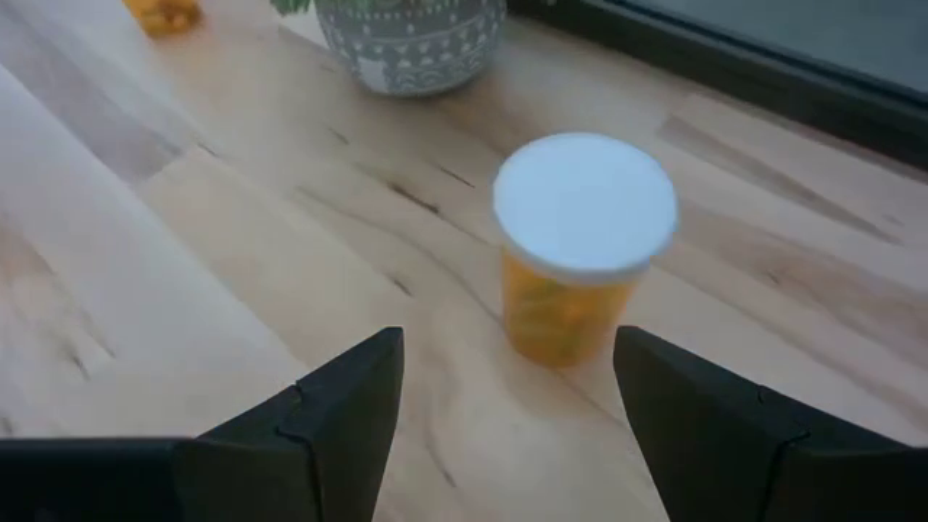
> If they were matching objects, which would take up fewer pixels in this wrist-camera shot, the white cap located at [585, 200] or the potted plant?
the potted plant
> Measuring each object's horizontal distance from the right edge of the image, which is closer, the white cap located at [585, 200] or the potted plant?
the white cap
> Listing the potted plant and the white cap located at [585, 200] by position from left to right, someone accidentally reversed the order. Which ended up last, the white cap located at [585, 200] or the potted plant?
the potted plant
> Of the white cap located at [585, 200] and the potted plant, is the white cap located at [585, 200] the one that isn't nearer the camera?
no
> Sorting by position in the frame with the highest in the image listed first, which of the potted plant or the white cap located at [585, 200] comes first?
the potted plant
